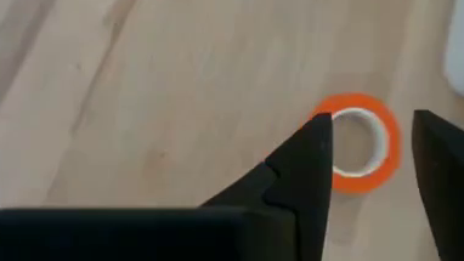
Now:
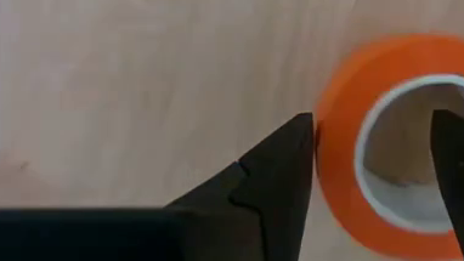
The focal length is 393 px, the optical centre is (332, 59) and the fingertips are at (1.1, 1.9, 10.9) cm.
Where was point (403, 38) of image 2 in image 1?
[345, 93]
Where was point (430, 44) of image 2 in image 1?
[357, 95]
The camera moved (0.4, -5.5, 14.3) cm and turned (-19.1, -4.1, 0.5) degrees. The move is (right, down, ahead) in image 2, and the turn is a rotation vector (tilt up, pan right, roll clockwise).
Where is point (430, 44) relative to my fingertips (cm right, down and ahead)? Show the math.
Same point in image 1: (357, 95)
Lens distortion: small
With the camera's turn undone = (357, 95) rotated by (19.1, 4.1, -0.5) degrees = (386, -39)
Disparity in y = -39 - 44 = -83 px
Pixels from centre = -39 - 59 = -98 px
Depth = (focal length * move down - pixels from centre * move ahead) / disparity = (393 * (-5.5) - (-98) * 14.3) / (-83) = (-2161.5 - (-1401.4)) / (-83) = -760.1 / (-83) = 9.2 cm
Right of the camera = (x - centre x) * depth / focal length = (430 - 332) * 9.2 / 393 = 2.3 cm
Down from the camera = (y - centre y) * depth / focal length = (44 - 59) * 9.2 / 393 = -0.4 cm
From the fingertips = (right, down, depth) - fingertips = (2.3, -0.4, 9.2) - (1.1, 1.9, 10.9) = (1.2, -2.3, -1.7) cm
Is that point where the fingertips would close? no
